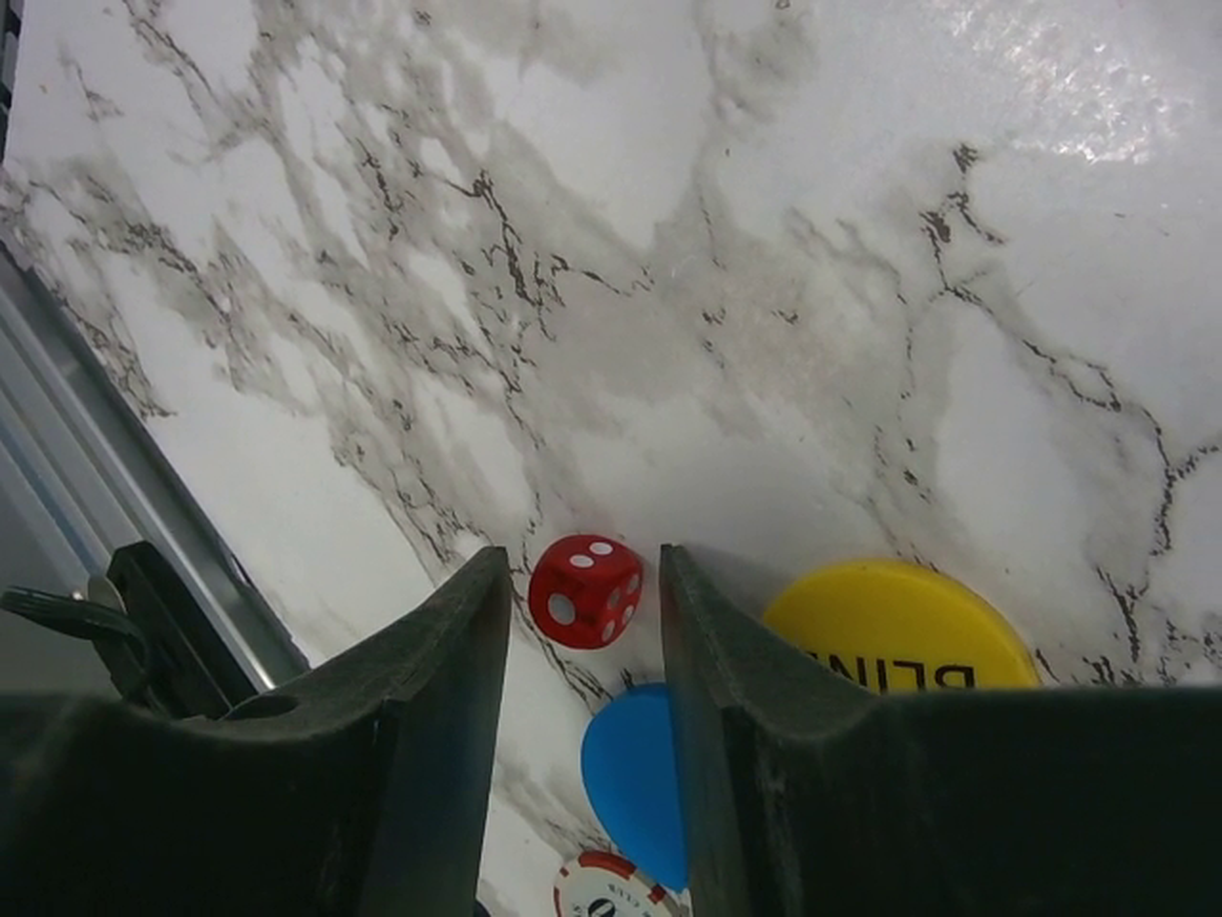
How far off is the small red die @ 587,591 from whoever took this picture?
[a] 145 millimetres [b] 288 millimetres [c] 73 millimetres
a
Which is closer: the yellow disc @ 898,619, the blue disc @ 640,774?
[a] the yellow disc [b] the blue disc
a
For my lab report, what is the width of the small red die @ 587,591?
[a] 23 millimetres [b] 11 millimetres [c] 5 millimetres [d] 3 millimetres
a
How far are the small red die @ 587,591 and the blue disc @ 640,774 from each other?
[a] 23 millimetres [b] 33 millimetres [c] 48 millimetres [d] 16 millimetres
c
